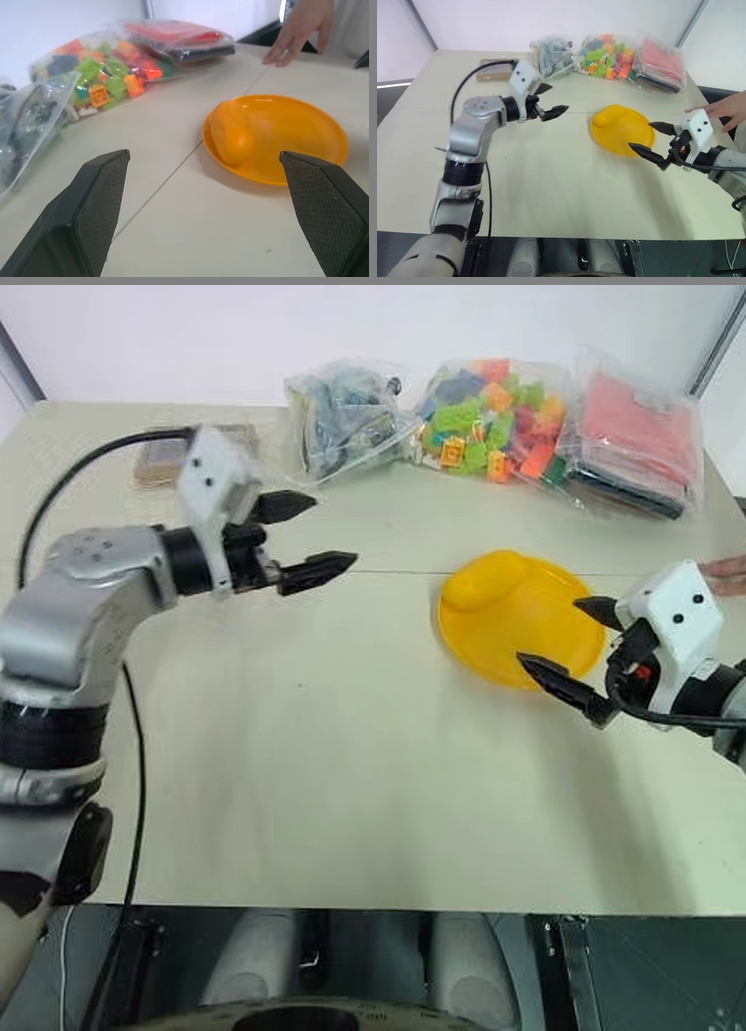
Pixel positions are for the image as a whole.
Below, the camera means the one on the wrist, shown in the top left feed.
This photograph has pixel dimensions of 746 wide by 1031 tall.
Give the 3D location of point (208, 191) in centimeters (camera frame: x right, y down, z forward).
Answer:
(3.0, 6.5, 28.5)

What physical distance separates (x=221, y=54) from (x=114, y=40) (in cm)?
27.7

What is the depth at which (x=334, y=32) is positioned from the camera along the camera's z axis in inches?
20.89

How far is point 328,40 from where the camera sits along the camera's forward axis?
534 mm

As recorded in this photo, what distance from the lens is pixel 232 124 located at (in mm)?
294

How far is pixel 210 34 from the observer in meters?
0.55

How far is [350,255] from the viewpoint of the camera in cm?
6.1

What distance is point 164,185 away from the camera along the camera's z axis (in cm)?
29.9

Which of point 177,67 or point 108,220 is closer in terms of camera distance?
point 108,220

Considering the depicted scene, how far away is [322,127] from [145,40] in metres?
0.42

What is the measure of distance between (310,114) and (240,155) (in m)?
0.16

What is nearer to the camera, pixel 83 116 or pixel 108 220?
pixel 108 220

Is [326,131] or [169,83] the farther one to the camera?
[169,83]

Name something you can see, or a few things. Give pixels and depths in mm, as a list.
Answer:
- fruit (231, 135): 285 mm

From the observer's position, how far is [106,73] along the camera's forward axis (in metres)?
0.44

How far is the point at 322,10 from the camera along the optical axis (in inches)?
19.44

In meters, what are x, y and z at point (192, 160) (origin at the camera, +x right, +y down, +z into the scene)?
(0.011, 0.030, 0.328)

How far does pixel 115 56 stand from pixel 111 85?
0.09m
